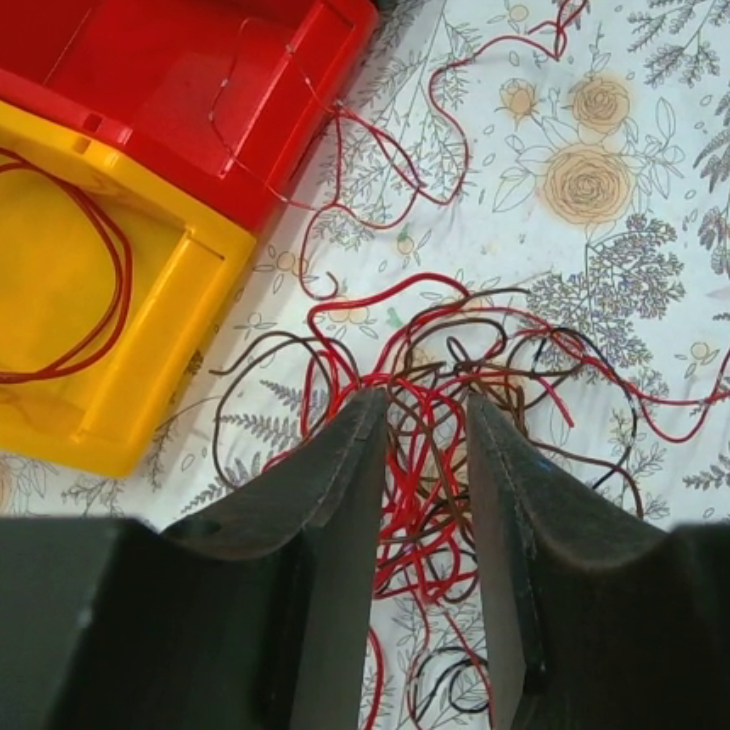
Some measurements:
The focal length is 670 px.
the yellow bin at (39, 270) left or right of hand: left
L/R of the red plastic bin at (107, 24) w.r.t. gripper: left
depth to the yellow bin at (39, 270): 0.34 m
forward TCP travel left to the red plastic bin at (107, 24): 0.28 m
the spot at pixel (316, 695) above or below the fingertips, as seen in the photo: below
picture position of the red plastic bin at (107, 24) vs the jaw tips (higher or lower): higher
